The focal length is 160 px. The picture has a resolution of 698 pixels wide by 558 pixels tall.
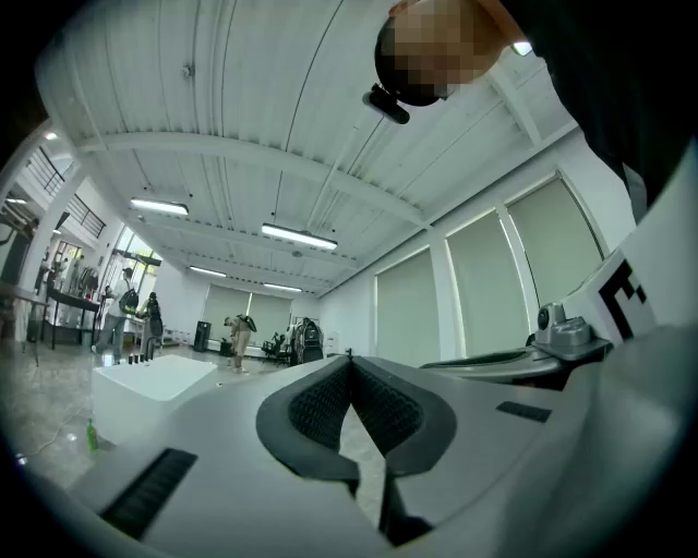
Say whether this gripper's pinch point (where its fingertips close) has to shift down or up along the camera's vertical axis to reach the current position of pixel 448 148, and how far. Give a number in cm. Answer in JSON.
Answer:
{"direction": "up", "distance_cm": 139.6}

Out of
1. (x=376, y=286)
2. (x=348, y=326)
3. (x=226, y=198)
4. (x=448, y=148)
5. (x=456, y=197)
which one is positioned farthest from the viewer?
(x=348, y=326)

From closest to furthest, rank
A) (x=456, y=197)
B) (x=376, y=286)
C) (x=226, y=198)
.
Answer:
(x=456, y=197) < (x=226, y=198) < (x=376, y=286)

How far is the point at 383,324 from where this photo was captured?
3.10 m

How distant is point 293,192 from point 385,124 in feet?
4.53

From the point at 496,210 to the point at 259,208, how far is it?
10.933 feet

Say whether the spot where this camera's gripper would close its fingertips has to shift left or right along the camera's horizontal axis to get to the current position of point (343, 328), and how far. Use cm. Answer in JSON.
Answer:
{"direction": "left", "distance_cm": 17.7}

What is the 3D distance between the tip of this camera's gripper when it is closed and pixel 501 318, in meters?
2.18

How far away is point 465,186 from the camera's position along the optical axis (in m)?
1.66

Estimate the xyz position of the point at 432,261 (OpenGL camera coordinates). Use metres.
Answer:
(1.228, 0.239, -2.284)

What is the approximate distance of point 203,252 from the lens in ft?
11.93

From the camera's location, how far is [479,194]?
5.792 feet

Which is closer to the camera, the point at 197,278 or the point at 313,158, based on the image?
the point at 313,158

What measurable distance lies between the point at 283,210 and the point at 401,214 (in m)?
1.75

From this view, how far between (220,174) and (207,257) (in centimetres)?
349.2

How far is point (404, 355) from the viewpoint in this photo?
2.48 m

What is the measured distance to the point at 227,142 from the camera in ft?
3.87

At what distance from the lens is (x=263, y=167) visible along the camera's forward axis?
5.323ft

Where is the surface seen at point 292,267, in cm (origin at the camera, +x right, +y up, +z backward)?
(-155.7, 26.4, -441.2)

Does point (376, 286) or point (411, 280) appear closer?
point (411, 280)

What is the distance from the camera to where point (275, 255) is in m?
3.79

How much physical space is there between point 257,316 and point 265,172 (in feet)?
15.08

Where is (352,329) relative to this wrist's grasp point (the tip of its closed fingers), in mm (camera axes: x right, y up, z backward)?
(76, -1208, -3730)

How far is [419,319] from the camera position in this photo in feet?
7.89

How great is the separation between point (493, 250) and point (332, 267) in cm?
350.0

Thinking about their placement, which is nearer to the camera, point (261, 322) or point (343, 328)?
point (343, 328)

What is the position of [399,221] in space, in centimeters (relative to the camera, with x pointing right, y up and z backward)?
(80.5, 88.7, -250.3)
